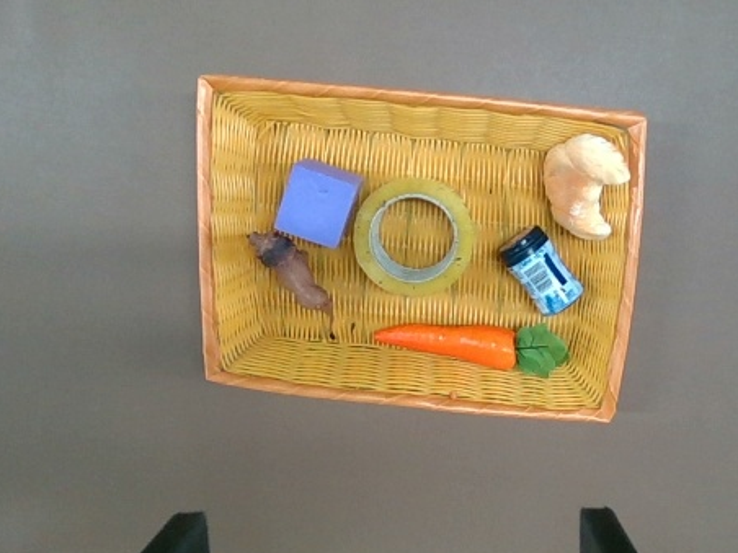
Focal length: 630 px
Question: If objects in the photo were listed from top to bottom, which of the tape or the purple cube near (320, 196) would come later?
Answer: The tape.

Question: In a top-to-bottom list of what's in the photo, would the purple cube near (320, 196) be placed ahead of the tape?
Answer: Yes.

